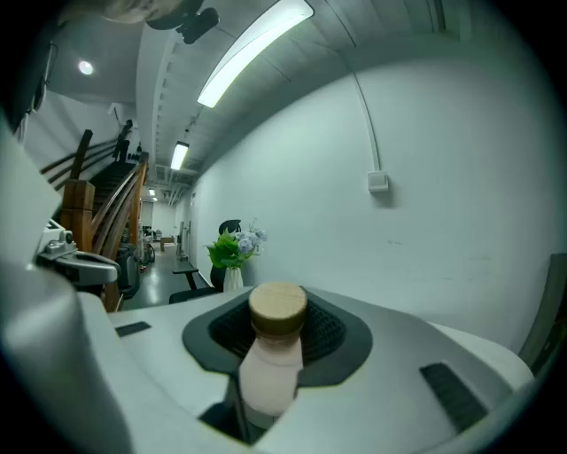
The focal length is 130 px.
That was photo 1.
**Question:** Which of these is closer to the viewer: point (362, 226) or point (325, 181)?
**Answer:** point (362, 226)

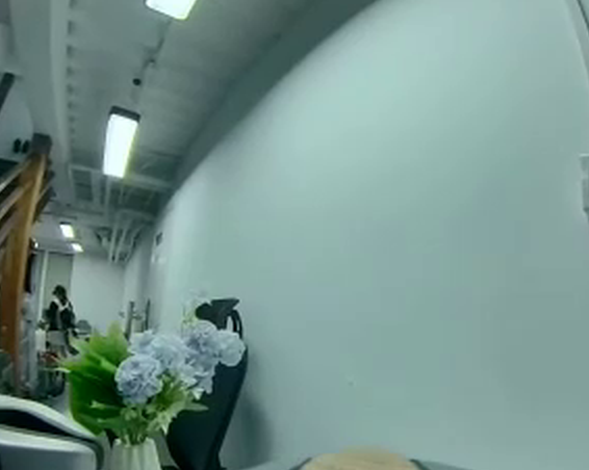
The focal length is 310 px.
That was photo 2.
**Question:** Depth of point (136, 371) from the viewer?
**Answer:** roughly 0.26 m

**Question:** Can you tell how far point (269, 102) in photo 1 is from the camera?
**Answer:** roughly 1.16 m

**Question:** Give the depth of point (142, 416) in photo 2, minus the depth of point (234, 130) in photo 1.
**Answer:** -1.44 m

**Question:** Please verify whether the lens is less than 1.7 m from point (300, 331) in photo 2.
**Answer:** yep

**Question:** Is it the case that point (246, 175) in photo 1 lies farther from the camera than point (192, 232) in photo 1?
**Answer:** nope

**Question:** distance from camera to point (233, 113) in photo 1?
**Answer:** roughly 1.52 m

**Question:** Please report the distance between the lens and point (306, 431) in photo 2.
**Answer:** roughly 0.76 m

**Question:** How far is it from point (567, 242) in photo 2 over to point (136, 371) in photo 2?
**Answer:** roughly 0.56 m

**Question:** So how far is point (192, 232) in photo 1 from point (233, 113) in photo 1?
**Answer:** roughly 2.86 m

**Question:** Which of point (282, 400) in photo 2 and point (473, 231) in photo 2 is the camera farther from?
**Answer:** point (282, 400) in photo 2

